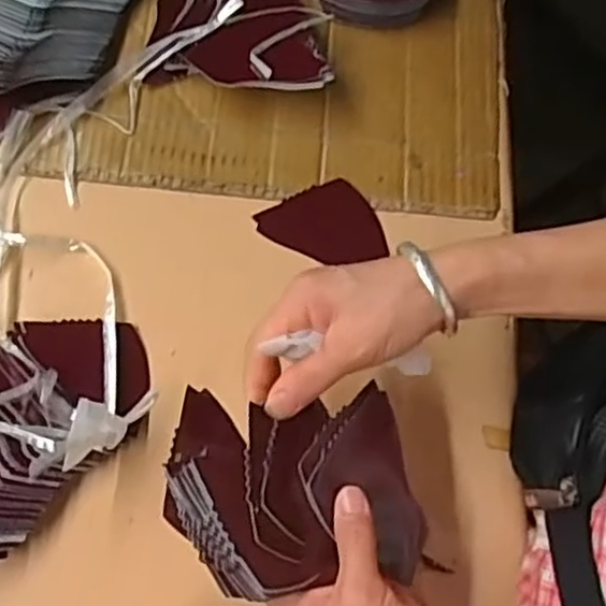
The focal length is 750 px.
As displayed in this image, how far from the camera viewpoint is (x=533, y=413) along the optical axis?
20.19 inches

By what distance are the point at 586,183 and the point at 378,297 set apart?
0.895 m

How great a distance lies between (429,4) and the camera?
0.611 m

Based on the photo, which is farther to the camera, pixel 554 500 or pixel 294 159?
pixel 294 159

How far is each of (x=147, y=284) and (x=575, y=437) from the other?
289 mm

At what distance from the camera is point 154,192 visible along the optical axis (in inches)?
21.46

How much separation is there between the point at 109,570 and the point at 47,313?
0.583 ft

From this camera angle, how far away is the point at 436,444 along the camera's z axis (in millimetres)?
510

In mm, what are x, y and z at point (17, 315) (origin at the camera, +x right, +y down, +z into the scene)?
(-206, 9, 521)

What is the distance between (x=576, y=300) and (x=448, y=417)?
136 millimetres

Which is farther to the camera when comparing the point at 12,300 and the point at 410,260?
the point at 12,300

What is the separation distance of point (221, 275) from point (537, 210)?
81.3 centimetres

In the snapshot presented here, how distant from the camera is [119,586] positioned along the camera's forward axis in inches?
18.39

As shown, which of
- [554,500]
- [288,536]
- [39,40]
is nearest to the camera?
[288,536]

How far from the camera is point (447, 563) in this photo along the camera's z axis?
19.32 inches

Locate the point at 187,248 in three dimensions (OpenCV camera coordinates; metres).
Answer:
(-0.085, -0.040, 0.538)

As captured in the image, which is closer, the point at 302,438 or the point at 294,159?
the point at 302,438

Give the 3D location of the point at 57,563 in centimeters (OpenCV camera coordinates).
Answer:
(-15.5, 16.4, 46.5)

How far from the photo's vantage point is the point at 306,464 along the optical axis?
16.72 inches

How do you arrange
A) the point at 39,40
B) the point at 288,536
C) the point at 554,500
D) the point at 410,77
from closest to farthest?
1. the point at 288,536
2. the point at 554,500
3. the point at 39,40
4. the point at 410,77

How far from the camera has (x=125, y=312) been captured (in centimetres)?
51.5

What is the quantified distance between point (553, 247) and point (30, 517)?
339 millimetres

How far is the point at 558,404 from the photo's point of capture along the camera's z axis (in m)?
0.492
